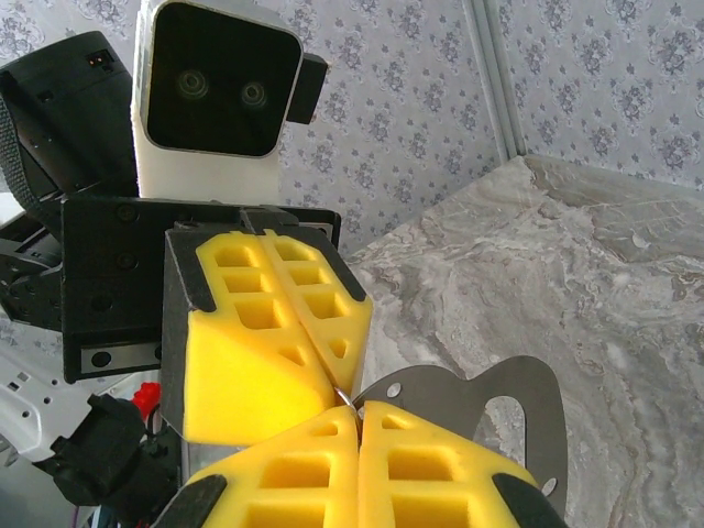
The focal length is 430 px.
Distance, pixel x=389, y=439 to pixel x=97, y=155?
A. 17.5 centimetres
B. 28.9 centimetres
A. 17.5 centimetres
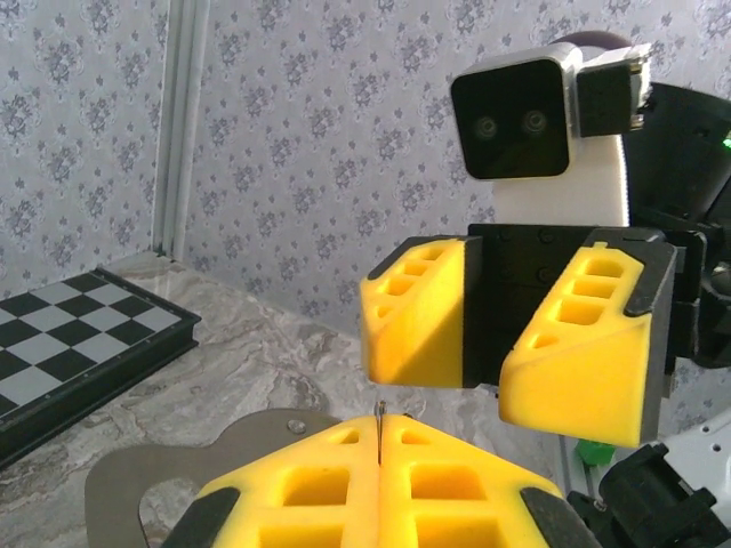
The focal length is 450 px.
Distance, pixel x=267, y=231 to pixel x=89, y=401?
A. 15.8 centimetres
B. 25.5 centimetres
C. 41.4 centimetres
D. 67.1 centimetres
C. 41.4 centimetres
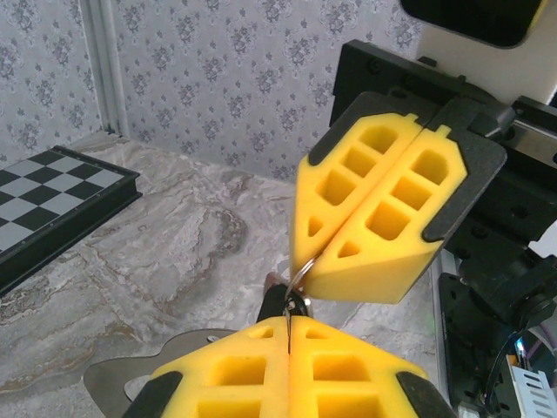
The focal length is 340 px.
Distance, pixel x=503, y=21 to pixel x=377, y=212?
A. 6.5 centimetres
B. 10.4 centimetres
A. 6.5 centimetres
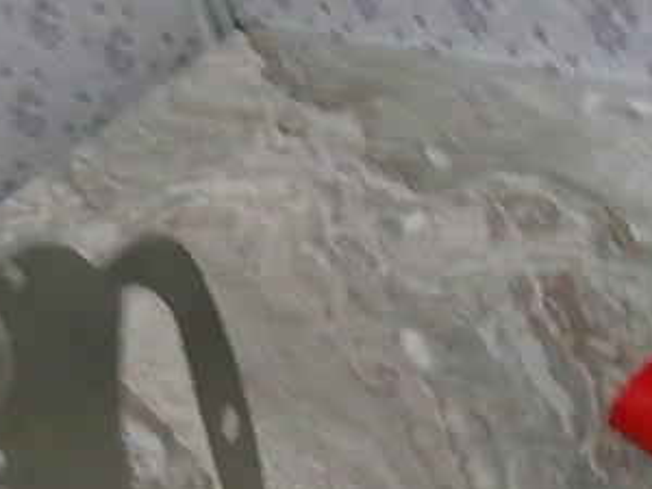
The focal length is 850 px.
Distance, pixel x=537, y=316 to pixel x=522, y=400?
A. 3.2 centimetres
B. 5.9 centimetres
B. 5.9 centimetres
